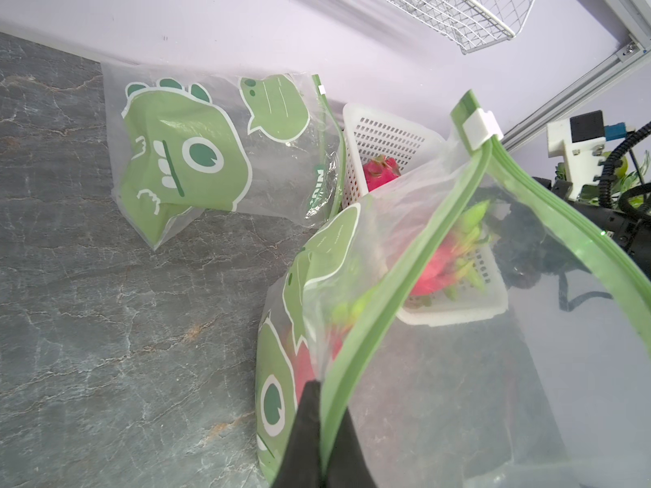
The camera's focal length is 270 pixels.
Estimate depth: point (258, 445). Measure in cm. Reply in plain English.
I'd estimate 28 cm.
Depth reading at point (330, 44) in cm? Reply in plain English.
About 46 cm from the camera.
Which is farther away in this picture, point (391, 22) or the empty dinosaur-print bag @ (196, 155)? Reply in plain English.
It would be point (391, 22).
